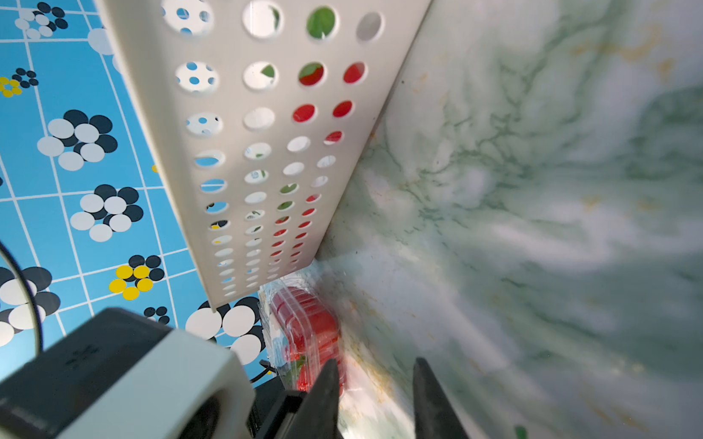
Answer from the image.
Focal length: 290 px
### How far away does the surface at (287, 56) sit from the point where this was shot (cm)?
Approximately 7.5 cm.

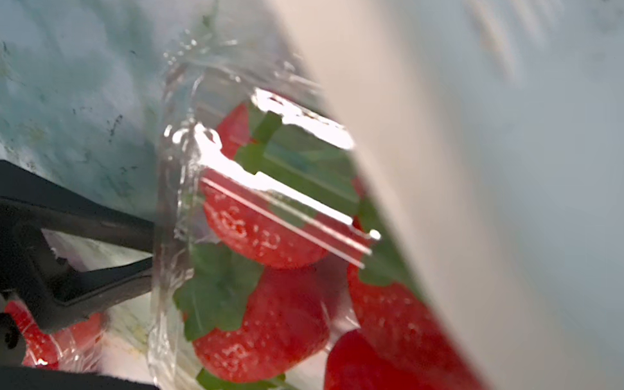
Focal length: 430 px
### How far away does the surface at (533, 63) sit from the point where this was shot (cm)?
Approximately 9.3 cm.

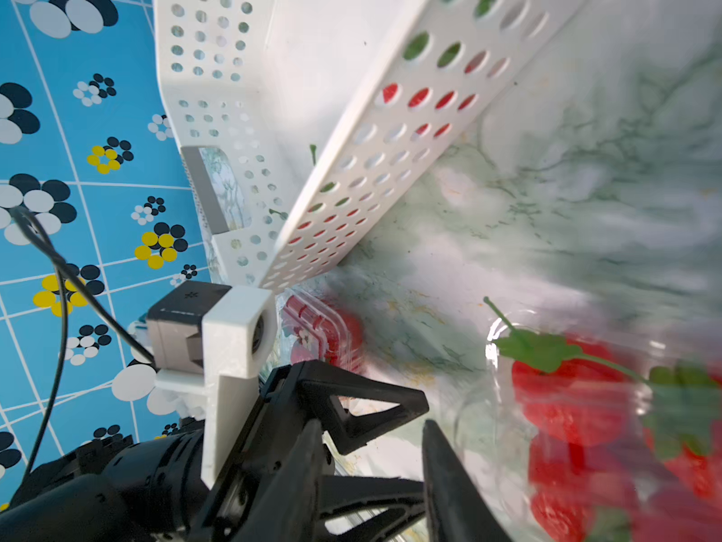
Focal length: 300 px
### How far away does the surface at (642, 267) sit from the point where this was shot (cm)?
Approximately 10.7 cm.

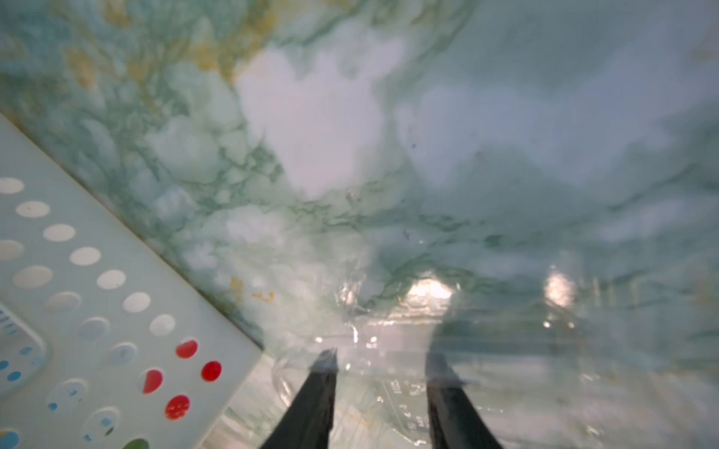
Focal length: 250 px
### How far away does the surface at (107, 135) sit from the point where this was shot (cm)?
Approximately 10.6 cm.

